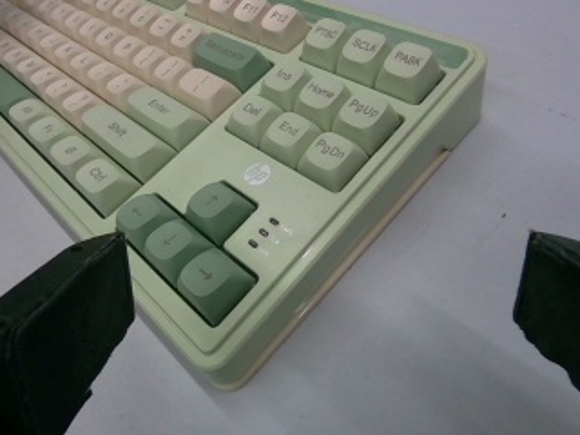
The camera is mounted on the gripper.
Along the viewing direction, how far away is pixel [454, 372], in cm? Approximately 11.6 cm.
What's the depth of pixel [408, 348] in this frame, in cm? Approximately 12.2 cm.
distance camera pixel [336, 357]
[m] Approximately 0.124 m.
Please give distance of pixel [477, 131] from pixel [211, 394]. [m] Approximately 0.146 m.
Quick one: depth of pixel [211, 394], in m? Approximately 0.124 m.
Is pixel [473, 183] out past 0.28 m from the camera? Nope.
